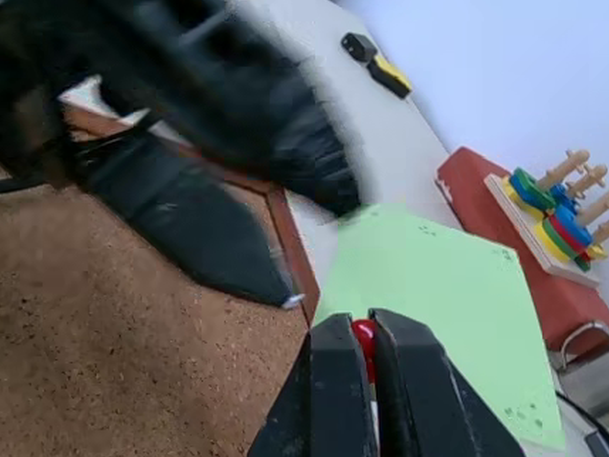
The surface at (x=180, y=212) and the surface at (x=158, y=361) are 10.0 centimetres apart.
The estimated depth of the surface at (x=158, y=361) from the camera is 21.5 centimetres.
The surface at (x=548, y=215) appears at a camera distance of 59.5 centimetres.
The surface at (x=254, y=257) and the surface at (x=399, y=48) are 83.3 centimetres apart.
The surface at (x=95, y=344) has a depth from the camera of 20.2 centimetres.
